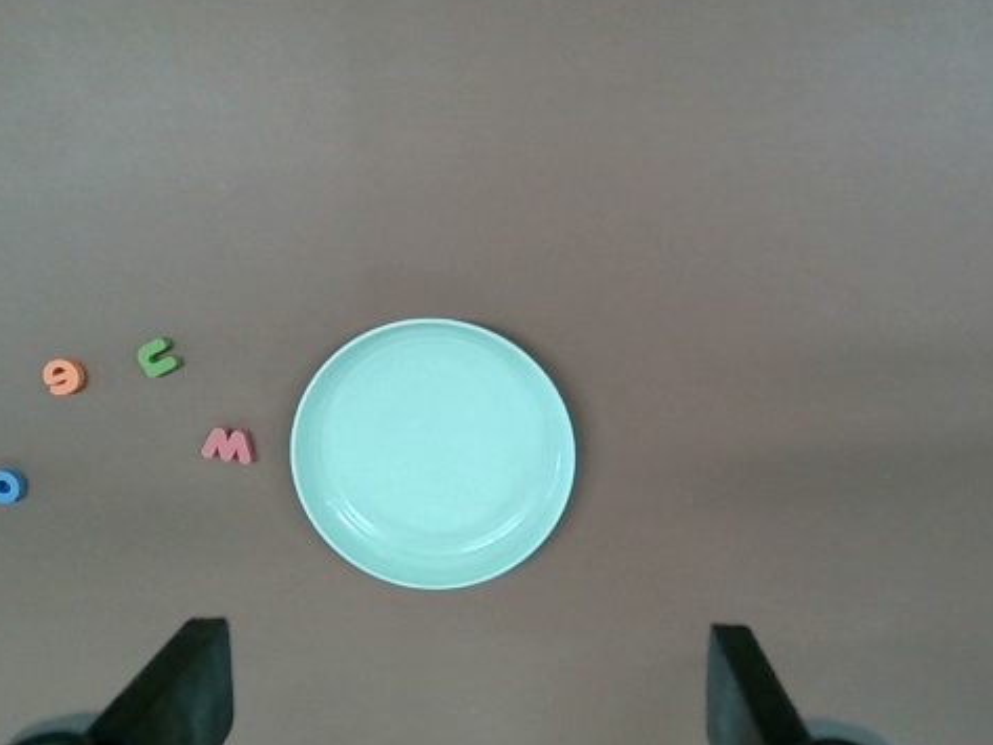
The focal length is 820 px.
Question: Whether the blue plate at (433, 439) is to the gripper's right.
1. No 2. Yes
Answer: 1

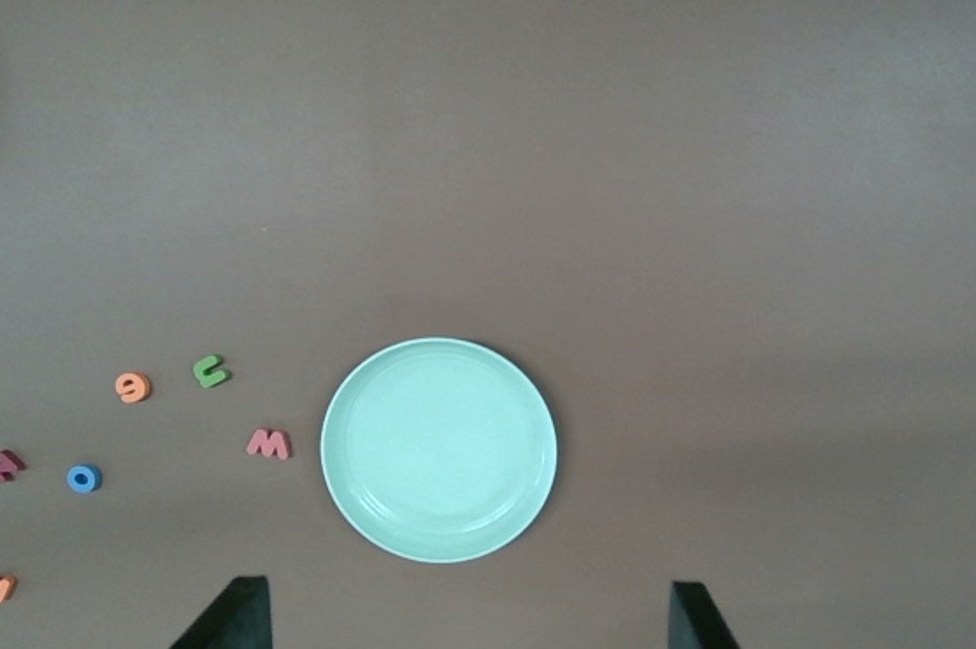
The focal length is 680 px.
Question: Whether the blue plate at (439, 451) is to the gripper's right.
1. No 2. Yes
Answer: 1

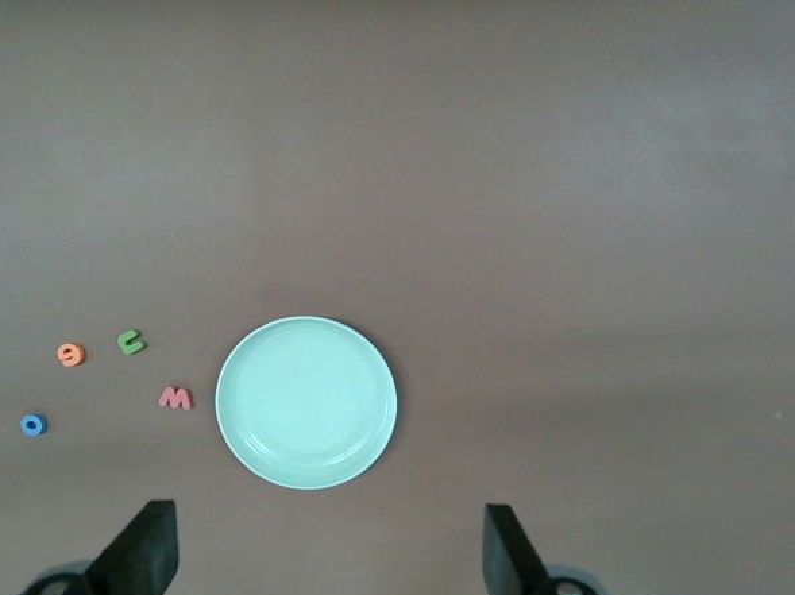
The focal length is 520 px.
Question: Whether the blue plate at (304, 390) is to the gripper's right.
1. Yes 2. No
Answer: 2

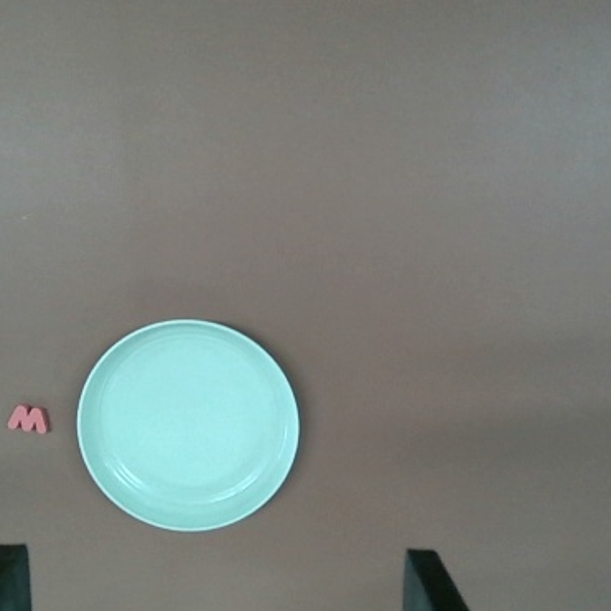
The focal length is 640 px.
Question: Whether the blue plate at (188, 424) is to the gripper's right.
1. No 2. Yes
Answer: 1

